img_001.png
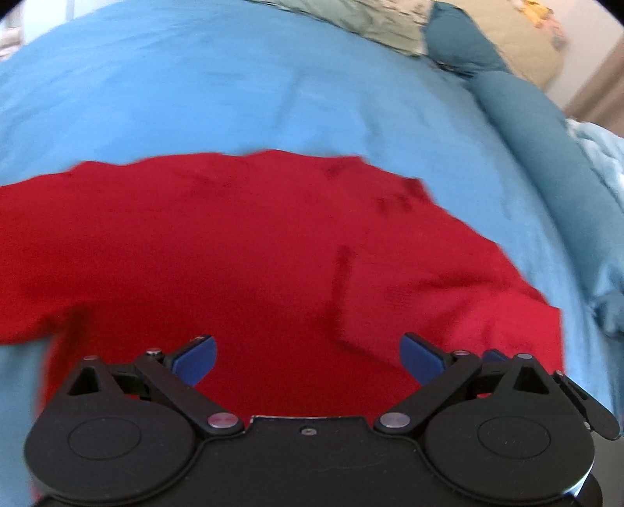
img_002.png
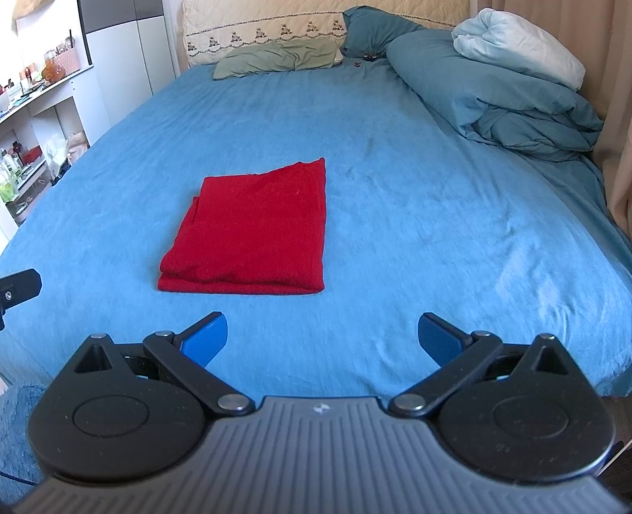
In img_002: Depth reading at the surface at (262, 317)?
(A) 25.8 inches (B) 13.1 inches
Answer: (B)
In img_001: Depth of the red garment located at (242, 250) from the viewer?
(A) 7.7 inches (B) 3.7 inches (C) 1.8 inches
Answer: (A)
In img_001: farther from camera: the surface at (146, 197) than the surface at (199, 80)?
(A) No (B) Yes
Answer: (A)
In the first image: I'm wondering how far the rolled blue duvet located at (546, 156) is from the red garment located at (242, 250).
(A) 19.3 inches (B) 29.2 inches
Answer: (B)
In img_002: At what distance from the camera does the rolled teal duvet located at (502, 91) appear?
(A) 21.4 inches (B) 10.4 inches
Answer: (A)
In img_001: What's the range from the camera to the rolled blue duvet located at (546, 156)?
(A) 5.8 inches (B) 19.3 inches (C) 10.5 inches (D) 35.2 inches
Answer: (B)
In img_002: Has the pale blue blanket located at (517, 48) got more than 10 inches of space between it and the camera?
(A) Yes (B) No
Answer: (A)
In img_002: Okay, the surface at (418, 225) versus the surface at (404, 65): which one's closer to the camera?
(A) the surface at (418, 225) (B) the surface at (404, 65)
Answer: (A)
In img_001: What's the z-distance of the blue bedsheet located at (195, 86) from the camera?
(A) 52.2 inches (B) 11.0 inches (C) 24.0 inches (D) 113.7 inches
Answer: (B)
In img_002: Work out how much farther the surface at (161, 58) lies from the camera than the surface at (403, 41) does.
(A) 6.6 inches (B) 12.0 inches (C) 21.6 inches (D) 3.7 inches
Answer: (C)
